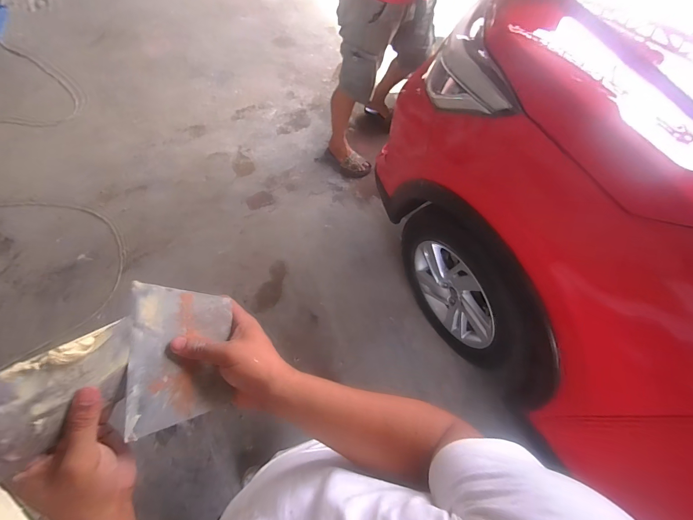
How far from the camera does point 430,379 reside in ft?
5.135

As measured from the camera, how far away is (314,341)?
5.084 feet

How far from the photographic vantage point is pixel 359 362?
5.054 feet

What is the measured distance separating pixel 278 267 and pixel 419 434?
4.369ft

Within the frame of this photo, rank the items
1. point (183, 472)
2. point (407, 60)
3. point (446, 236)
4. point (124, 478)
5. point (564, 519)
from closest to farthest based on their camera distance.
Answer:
point (564, 519)
point (124, 478)
point (446, 236)
point (183, 472)
point (407, 60)

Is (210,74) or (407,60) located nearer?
(407,60)

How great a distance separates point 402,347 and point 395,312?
6.53 inches

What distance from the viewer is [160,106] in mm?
2054

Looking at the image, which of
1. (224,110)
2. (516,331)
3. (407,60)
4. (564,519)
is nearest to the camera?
(564,519)

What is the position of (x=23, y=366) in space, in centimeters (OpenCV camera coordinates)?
(-22.8, 7.5, 23.9)

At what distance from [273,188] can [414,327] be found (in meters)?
1.046

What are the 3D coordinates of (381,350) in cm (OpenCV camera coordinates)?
(16.1, 41.7, 156.8)

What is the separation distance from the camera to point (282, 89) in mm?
2186

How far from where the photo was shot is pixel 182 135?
1.973 meters

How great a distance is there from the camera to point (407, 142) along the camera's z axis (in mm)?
1219

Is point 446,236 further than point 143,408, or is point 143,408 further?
point 446,236

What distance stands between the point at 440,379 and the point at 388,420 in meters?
1.307

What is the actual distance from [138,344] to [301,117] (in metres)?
2.034

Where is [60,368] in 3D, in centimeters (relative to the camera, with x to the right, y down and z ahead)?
(-22.3, 8.5, 26.4)

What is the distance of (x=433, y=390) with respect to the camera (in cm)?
155.1

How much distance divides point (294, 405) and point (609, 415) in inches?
41.55

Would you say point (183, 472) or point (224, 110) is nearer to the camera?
point (183, 472)

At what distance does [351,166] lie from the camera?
1.924 metres
